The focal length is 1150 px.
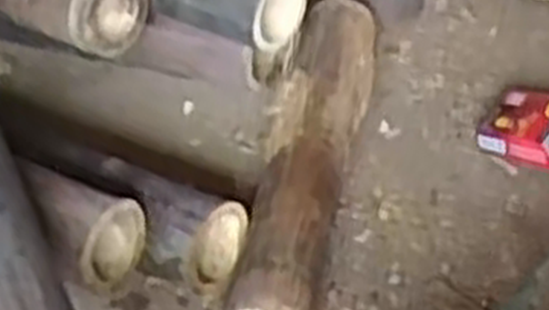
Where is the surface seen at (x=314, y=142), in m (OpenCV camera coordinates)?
(0.029, -0.009, 0.836)

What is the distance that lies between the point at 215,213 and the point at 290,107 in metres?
0.122

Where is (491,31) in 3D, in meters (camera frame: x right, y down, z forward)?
(0.191, -0.108, 1.009)

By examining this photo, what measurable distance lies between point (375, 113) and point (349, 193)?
0.311ft

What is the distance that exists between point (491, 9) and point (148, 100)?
318 mm

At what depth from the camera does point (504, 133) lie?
34.46 inches

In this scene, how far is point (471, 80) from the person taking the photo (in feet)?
3.168

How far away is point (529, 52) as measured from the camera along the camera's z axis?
97.8 cm

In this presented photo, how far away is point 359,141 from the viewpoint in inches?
35.38

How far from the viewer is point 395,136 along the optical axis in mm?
919

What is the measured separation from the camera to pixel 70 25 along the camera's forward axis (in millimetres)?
883

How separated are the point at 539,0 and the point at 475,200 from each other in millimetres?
248

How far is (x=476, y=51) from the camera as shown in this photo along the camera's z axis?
992 mm

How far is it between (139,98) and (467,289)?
34.4 cm

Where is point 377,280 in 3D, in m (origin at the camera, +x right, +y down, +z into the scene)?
(0.073, 0.089, 0.813)

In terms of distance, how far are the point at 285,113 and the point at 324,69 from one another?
53 mm

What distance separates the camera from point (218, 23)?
88.7 centimetres

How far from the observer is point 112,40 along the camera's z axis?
0.913 meters
